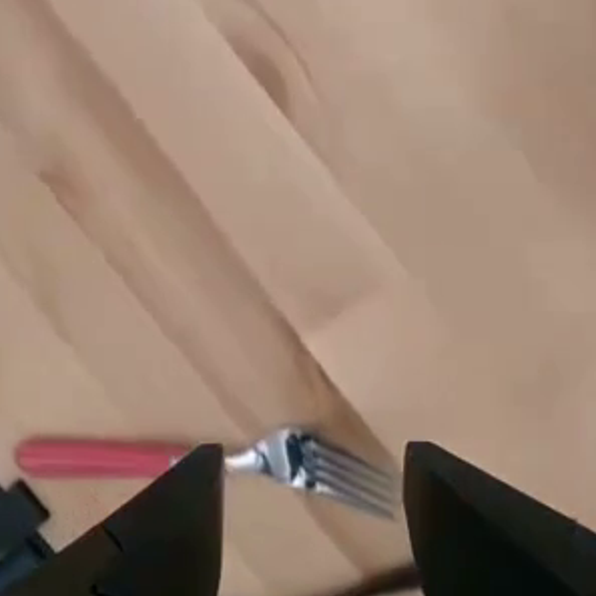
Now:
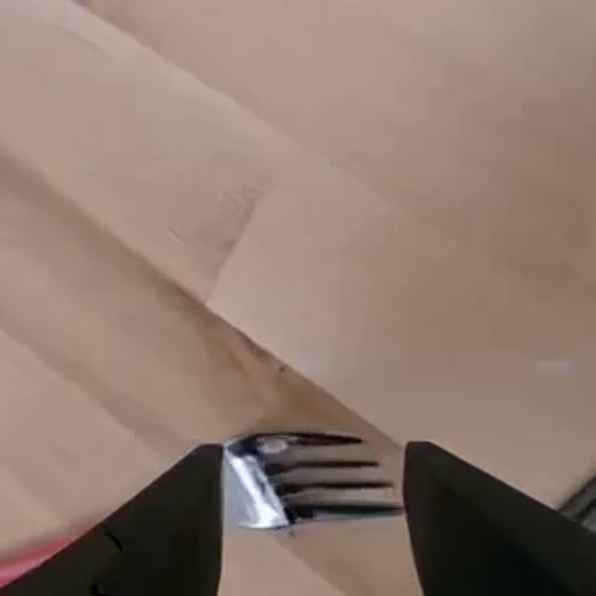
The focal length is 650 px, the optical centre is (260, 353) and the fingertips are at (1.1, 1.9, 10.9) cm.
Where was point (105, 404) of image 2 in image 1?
[201, 373]
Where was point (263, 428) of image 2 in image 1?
[312, 429]
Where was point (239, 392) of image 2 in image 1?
[303, 402]
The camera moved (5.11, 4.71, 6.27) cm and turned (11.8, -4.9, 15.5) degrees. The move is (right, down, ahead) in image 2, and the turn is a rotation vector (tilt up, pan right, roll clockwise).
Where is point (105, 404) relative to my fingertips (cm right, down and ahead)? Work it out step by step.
Match in image 1: (201, 373)
Lens distortion: small
With the camera's turn undone = (201, 373) rotated by (-11.8, 4.9, -15.5) degrees = (281, 516)
Shift in x = 281 - 105 = 176 px
Pixels from centre = 281 - 260 = 21 px
Depth = (focal length × move right - pixels from centre × move ahead) / shift = (650 × 5.11 - 21 × 6.27) / 176 = (3321.5 - 131.67) / 176 = 3189.83 / 176 = 18.1 cm
Right of the camera = (x - centre x) × depth / focal length = (105 - 260) × 18.1 / 650 = -4.3 cm
Down from the camera = (y - centre y) × depth / focal length = (404 - 353) × 18.1 / 650 = 1.4 cm
From the fingertips = (right, down, depth) - fingertips = (-4.3, 1.4, 18.1) - (1.1, 1.9, 10.9) = (-5.4, -0.5, 7.2) cm
Between the fingers? no
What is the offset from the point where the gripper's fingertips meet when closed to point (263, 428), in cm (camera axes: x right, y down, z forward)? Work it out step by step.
Match in image 1: (312, 429)
Lens distortion: small
With the camera's turn undone = (312, 429) rotated by (-11.8, 4.9, -15.5) degrees = (410, 544)
Shift in x = 410 - 263 = 147 px
Pixels from centre = 410 - 260 = 150 px
Depth = (focal length × move right - pixels from centre × move ahead) / shift = (650 × 5.11 - 150 × 6.27) / 147 = (3321.5 - 940.5) / 147 = 2381 / 147 = 16.2 cm
Right of the camera = (x - centre x) × depth / focal length = (263 - 260) × 16.2 / 650 = 0.1 cm
Down from the camera = (y - centre y) × depth / focal length = (428 - 353) × 16.2 / 650 = 1.9 cm
From the fingertips = (right, down, depth) - fingertips = (0.1, 1.9, 16.2) - (1.1, 1.9, 10.9) = (-1.0, 0.0, 5.3) cm
Between the fingers? no
